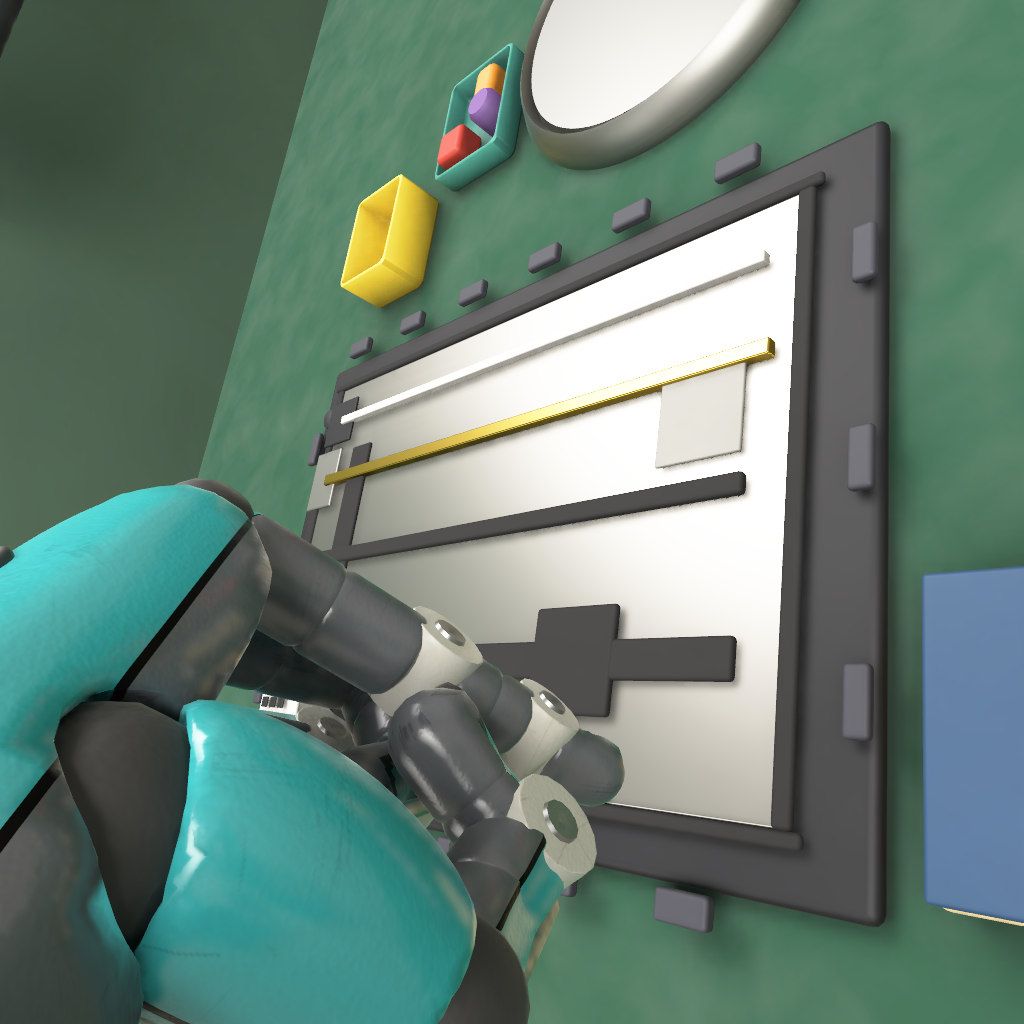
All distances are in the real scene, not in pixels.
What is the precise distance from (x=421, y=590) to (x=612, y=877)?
0.202 meters

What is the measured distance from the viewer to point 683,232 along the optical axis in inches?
16.82

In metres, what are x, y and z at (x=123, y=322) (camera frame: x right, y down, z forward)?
(-0.725, -0.354, 1.589)

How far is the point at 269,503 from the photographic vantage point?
716 millimetres

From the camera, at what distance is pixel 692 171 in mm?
457

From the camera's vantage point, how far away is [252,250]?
1.794 metres

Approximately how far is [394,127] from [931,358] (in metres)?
0.601

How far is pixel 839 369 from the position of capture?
340 millimetres

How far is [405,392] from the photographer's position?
0.573 m

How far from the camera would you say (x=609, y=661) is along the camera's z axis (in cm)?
37.0

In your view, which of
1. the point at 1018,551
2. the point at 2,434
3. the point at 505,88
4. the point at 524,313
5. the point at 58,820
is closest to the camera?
the point at 58,820

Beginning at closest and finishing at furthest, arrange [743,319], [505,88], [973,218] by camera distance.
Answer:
[973,218], [743,319], [505,88]

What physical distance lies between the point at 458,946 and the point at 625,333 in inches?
15.75

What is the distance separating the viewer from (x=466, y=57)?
710 mm

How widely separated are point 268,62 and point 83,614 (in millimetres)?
2142

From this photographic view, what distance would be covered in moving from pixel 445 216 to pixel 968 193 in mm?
402

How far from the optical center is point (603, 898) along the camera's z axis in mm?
354

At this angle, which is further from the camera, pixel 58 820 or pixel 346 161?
pixel 346 161

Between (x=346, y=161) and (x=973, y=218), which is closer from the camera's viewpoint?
(x=973, y=218)

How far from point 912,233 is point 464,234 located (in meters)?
0.347

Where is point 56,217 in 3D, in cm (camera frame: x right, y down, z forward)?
(-82.0, -53.0, 153.2)

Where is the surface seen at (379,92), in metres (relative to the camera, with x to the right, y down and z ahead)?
(-0.129, -0.409, 0.831)

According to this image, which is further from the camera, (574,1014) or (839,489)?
(574,1014)
